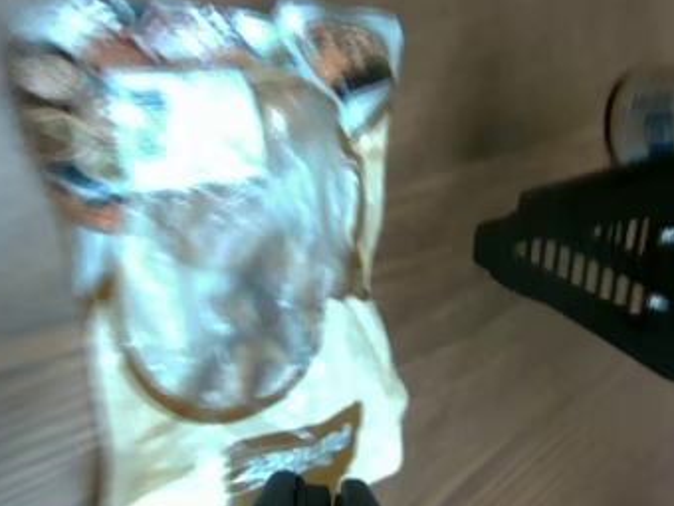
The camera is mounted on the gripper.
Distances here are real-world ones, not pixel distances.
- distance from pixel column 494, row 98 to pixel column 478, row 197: 55 millimeters
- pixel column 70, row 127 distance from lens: 211 millimeters
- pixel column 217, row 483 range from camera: 237 millimeters
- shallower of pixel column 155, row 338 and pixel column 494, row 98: pixel column 155, row 338
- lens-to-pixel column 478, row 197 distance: 353 millimeters
